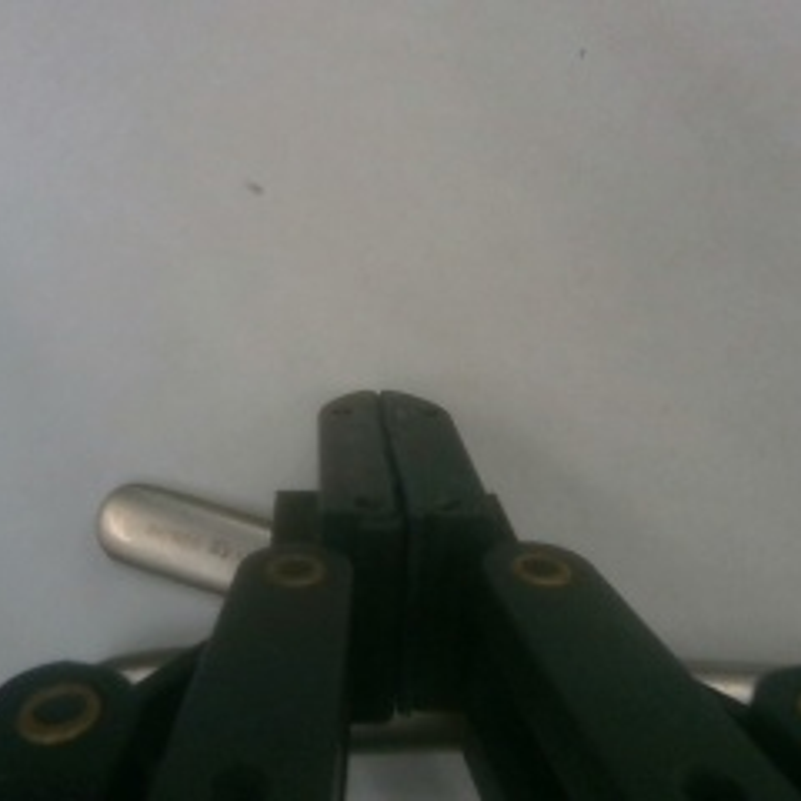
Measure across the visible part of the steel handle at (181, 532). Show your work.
Real span ≈ 1.2 cm
Endpoints: (168, 574), (193, 498)
Span in pixels = sqrt((193 - 168)^2 + (574 - 498)^2) = 80 px
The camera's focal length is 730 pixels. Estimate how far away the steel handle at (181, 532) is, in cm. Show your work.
Distance from the camera = focal length * real span / span in pixels = 730 * 1.2 / 80 = 10.9 cm
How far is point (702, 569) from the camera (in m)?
0.103
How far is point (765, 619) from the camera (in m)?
0.101
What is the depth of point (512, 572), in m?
0.070
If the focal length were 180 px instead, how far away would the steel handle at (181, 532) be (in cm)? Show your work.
Distance from the camera = focal length * real span / span in pixels = 180 * 1.2 / 80 = 2.7 cm
